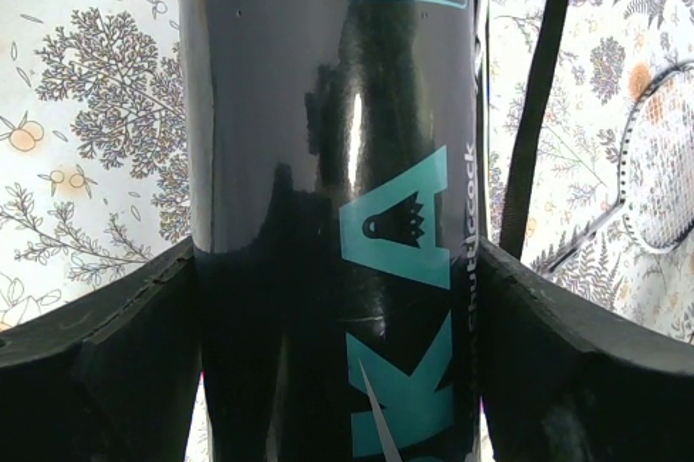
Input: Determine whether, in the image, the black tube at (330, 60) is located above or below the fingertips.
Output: Above.
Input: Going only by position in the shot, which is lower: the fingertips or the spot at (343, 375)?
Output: The spot at (343, 375).
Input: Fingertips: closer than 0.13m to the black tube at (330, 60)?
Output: Yes.
